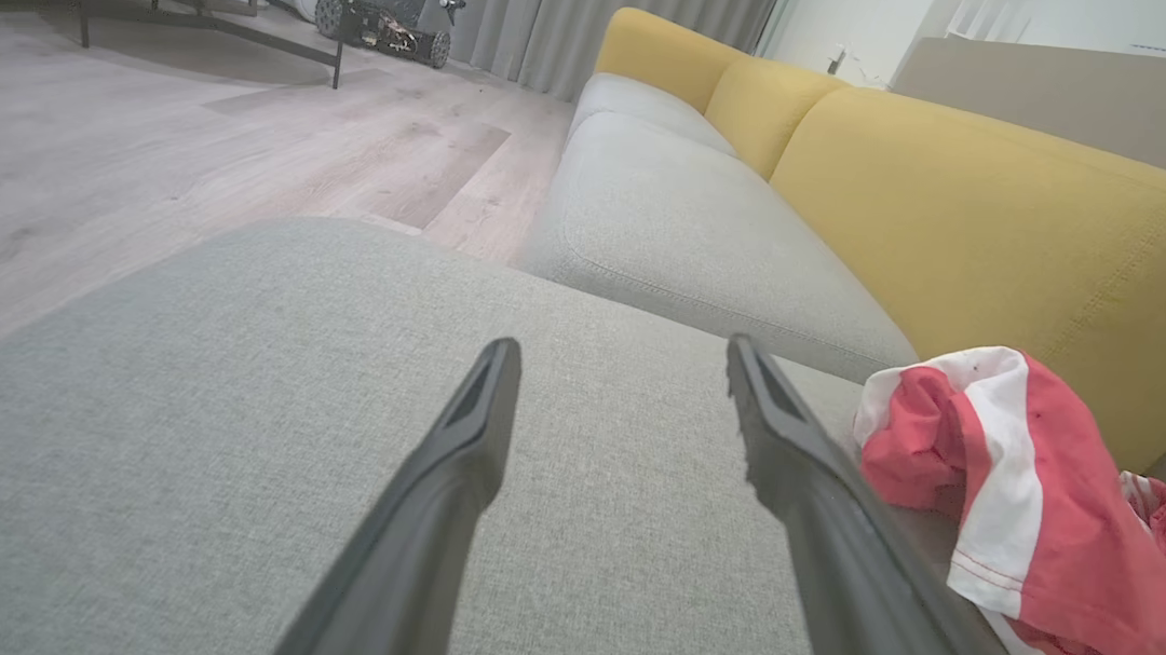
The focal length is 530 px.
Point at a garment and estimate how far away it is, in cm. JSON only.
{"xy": [972, 431], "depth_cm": 26.5}
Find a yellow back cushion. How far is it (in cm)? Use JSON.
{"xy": [1025, 242], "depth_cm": 69.0}
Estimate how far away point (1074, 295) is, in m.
0.612
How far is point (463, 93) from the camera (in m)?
2.656
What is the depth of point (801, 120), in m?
1.556
